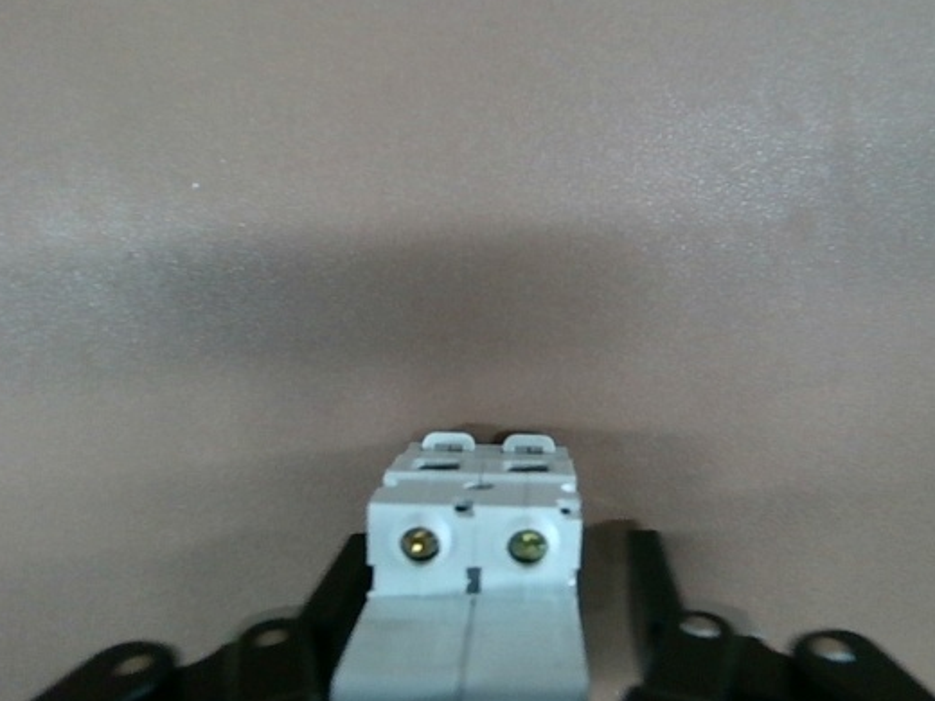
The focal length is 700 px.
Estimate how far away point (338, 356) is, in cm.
15.6
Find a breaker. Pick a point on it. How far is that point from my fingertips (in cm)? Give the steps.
Where the fingertips would meet: at (505, 563), depth ≈ 16.4 cm
Breaker: at (464, 647), depth ≈ 10.7 cm
Forward = object depth − fingertip depth = 10.7 − 16.4 = -5.7 cm
Right of the fingertips ≈ -0.2 cm
Down from the fingertips ≈ -0.8 cm
Total distance = √(forward² + right² + down²) = √((-5.7)² + (-0.2)² + (-0.8)²) = 5.8 cm
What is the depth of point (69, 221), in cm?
15.4
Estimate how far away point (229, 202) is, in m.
0.153
